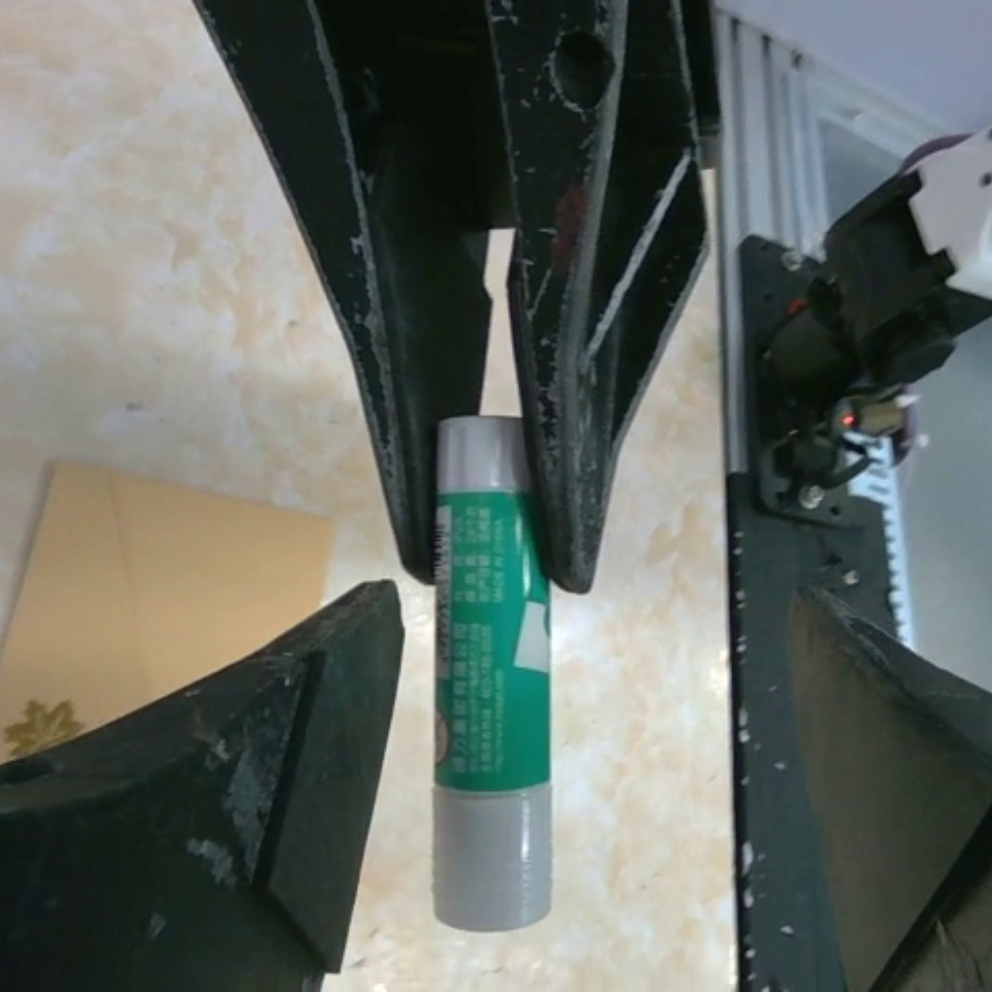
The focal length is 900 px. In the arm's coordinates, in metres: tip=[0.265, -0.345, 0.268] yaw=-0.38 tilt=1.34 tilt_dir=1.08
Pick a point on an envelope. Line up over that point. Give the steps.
Envelope: pixel (174, 569)
Where the gripper would land: (316, 793)
Gap right in the image ≈ -0.068 m
Gap up in the image ≈ 0.082 m
Image right, in the arm's axes = (cos(yaw), sin(yaw)) = (cos(-0.38), sin(-0.38)) = (0.929, -0.371)
Image up, in the arm's axes = (-sin(yaw), cos(yaw)) = (0.371, 0.929)
Move = gap right × image right + gap up × image up = -0.068 × (0.929, -0.371) + 0.082 × (0.371, 0.929) = (-0.033, 0.101) m
Goal = tip + move = (0.265, -0.345) + (-0.033, 0.101) = (0.232, -0.244) m
Distance to move = √((-0.033)² + 0.101²) = 0.106 m
Lined up to begin with (within 0.02 m)? 0.106 ≥ 0.02, so no
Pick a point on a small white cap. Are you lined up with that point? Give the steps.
Small white cap: pixel (490, 827)
Where the gripper would land: (316, 793)
Gap right in the image ≈ -0.012 m (measured parallel to the ground, though from here the point appears right of the landing spot)
Gap up in the image ≈ -0.034 m
Image right, in the arm's axes = (cos(yaw), sin(yaw)) = (cos(-0.38), sin(-0.38)) = (0.929, -0.371)
Image up, in the arm's axes = (-sin(yaw), cos(yaw)) = (0.371, 0.929)
Move = gap right × image right + gap up × image up = -0.012 × (0.929, -0.371) + (-0.034) × (0.371, 0.929) = (-0.024, -0.027) m
Goal = tip + move = (0.265, -0.345) + (-0.024, -0.027) = (0.241, -0.372) m
Distance to move = √((-0.024)² + (-0.027)²) = 0.036 m
Lined up (within 0.02 m)? 0.036 ≥ 0.02, so no
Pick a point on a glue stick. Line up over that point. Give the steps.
Glue stick: pixel (490, 742)
Where the gripper would land: (316, 793)
Gap right in the image ≈ -0.014 m (measured parallel to the ground, though from here the point appears right of the landing spot)
Gap up in the image ≈ -0.022 m (measured parallel to the ground, though from here the point appears above the landing spot)
Image right, in the arm's axes = (cos(yaw), sin(yaw)) = (cos(-0.38), sin(-0.38)) = (0.929, -0.371)
Image up, in the arm's axes = (-sin(yaw), cos(yaw)) = (0.371, 0.929)
Move = gap right × image right + gap up × image up = -0.014 × (0.929, -0.371) + (-0.022) × (0.371, 0.929) = (-0.021, -0.015) m
Goal = tip + move = (0.265, -0.345) + (-0.021, -0.015) = (0.244, -0.360) m
Distance to move = √((-0.021)² + (-0.015)²) = 0.026 m
Lined up to begin with (within 0.02 m)? 0.026 ≥ 0.02, so no
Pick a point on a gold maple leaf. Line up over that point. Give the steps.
Gold maple leaf: pixel (40, 714)
Where the gripper would land: (316, 793)
Gap right in the image ≈ -0.102 m
Gap up in the image ≈ 0.021 m
Image right, in the arm's axes = (cos(yaw), sin(yaw)) = (cos(-0.38), sin(-0.38)) = (0.929, -0.371)
Image up, in the arm's axes = (-sin(yaw), cos(yaw)) = (0.371, 0.929)
Move = gap right × image right + gap up × image up = -0.102 × (0.929, -0.371) + 0.021 × (0.371, 0.929) = (-0.087, 0.057) m
Goal = tip + move = (0.265, -0.345) + (-0.087, 0.057) = (0.178, -0.288) m
Distance to move = √((-0.087)² + 0.057²) = 0.104 m
Lined up to begin with (within 0.02 m)? 0.104 ≥ 0.02, so no
